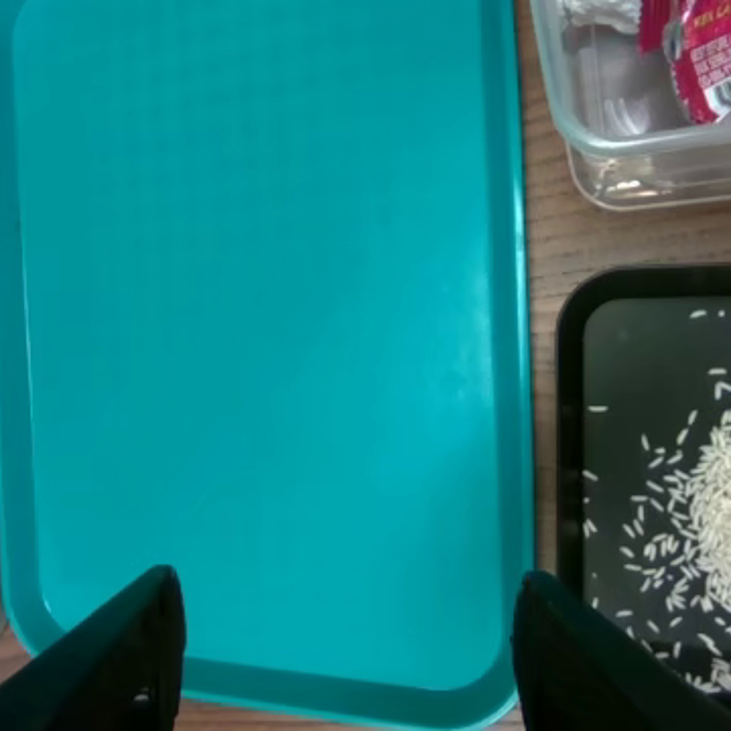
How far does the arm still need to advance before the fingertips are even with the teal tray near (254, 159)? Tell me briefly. About 27.6 cm along the axis.
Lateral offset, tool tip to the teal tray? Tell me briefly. Roughly 4.8 cm to the left for the teal tray.
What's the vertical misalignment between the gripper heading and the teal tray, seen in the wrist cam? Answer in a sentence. Go 2.6 cm up.
